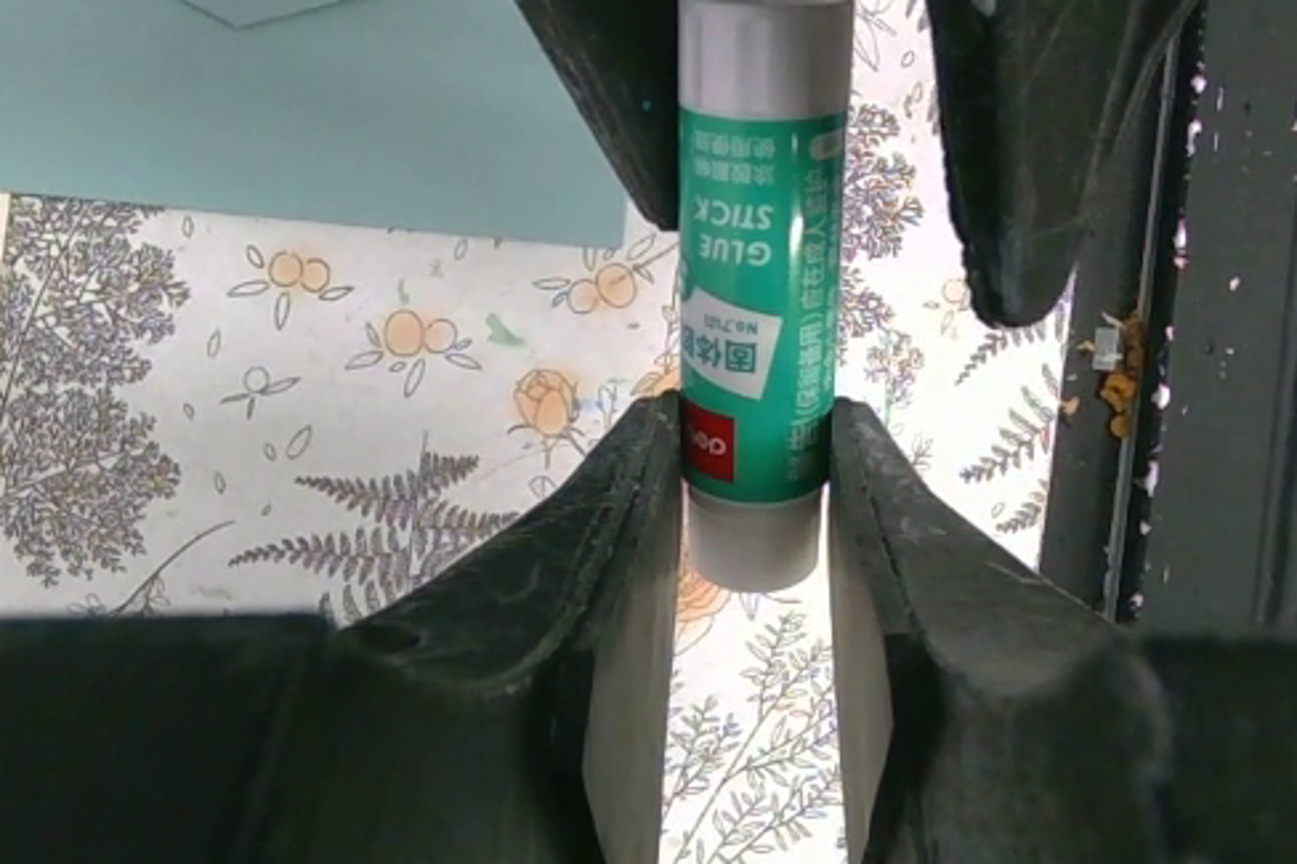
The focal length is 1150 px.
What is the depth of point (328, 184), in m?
0.32
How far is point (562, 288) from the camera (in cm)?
32.9
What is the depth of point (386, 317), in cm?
32.1
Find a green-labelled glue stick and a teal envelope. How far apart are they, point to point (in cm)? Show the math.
Green-labelled glue stick: at (761, 33), depth ≈ 11.8 cm
Teal envelope: at (158, 6), depth ≈ 31.1 cm
Gap in the image plane ≈ 17.4 cm
Depth gap = 31.1 - 11.8 = 19.3 cm
Distance = sqrt(gap in the image plane^2 + depth gap^2) = sqrt(17.4^2 + 19.3^2) = 26.0 cm
